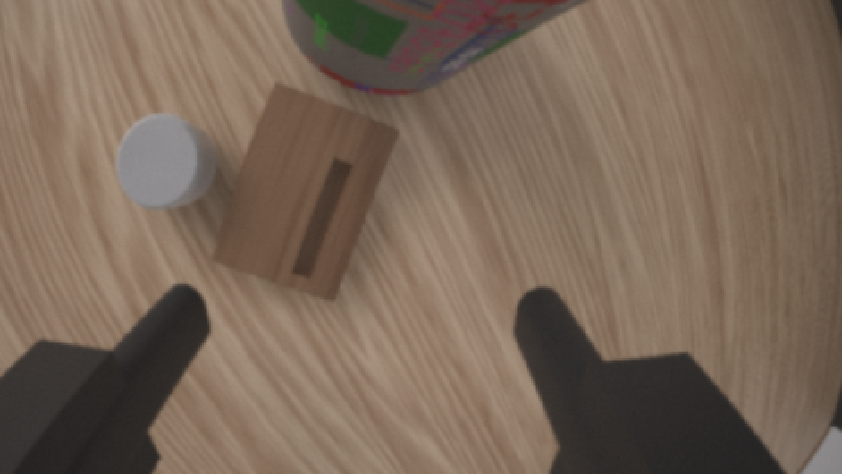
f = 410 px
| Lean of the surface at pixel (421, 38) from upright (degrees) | 0 |
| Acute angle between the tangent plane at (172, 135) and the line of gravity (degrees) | 90 |
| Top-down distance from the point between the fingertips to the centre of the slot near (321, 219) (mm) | 24 |
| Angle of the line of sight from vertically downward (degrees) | 18 |
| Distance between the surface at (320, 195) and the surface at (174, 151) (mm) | 50 |
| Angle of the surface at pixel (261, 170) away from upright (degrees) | 90 |
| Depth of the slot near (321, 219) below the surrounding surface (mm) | 5 |
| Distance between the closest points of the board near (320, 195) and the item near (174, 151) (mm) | 9 |
